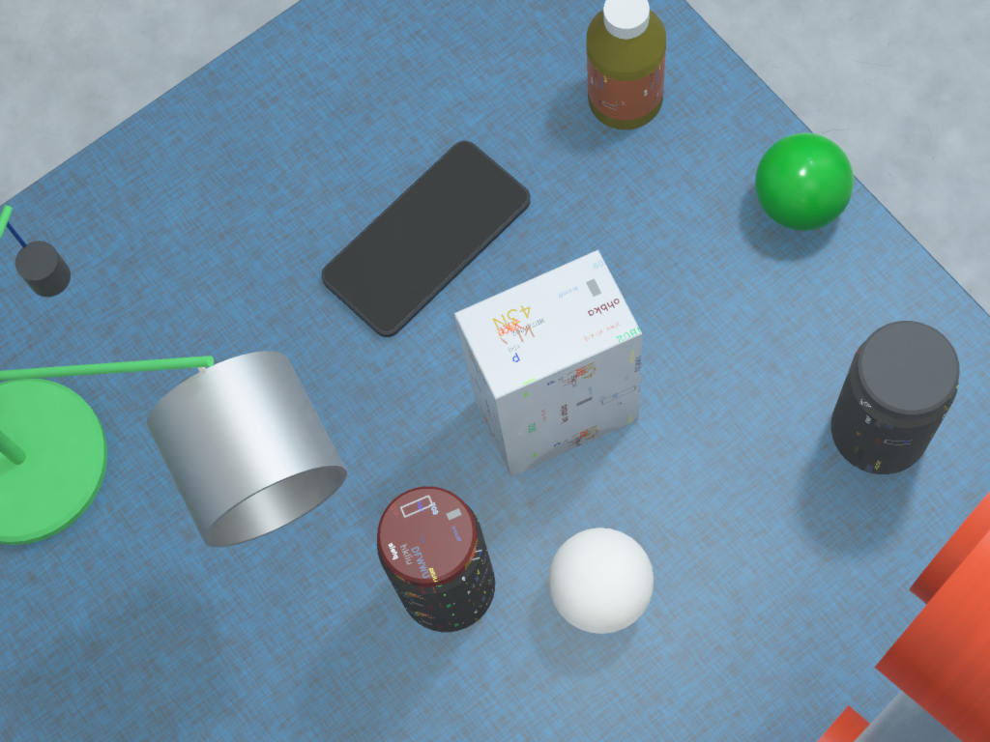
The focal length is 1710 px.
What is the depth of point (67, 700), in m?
1.116
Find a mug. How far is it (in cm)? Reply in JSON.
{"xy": [246, 448], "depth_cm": 91.9}
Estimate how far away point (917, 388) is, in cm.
102.0
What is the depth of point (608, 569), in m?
1.054
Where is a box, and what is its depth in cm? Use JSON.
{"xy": [553, 361], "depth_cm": 100.2}
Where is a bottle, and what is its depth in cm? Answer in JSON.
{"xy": [626, 64], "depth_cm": 115.0}
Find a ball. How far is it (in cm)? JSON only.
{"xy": [600, 581], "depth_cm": 105.2}
